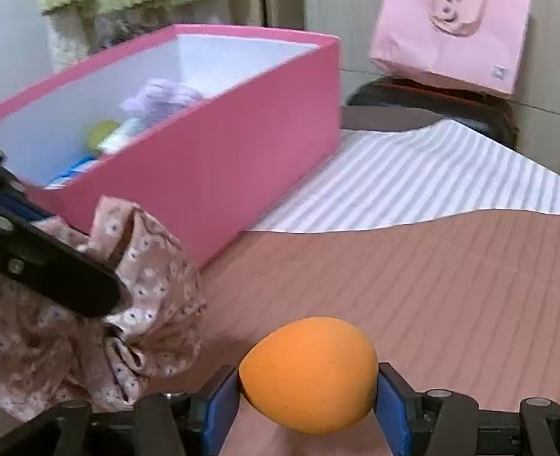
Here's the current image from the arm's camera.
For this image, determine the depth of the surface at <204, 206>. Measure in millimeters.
Approximately 286 millimeters.
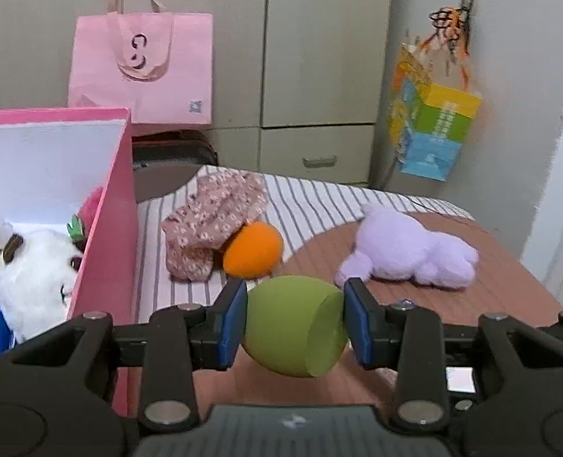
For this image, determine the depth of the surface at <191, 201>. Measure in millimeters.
Approximately 320 millimeters.
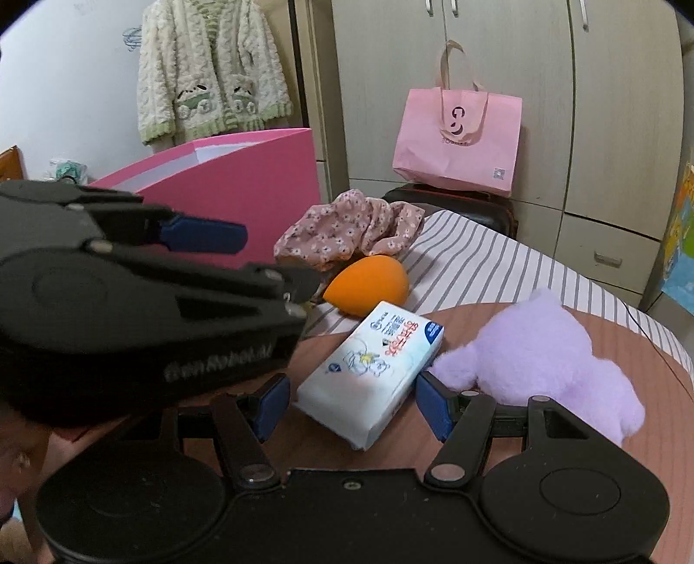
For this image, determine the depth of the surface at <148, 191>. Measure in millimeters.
Approximately 148 millimeters.
